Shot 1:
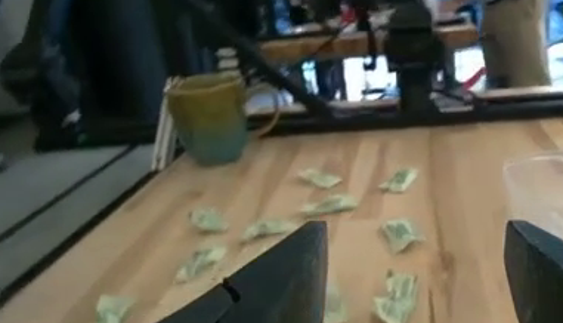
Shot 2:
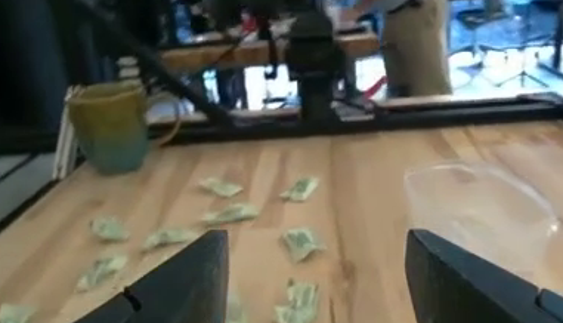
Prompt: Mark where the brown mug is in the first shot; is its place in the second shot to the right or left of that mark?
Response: left

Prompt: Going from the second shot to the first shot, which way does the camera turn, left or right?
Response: left

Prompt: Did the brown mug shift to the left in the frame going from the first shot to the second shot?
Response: yes

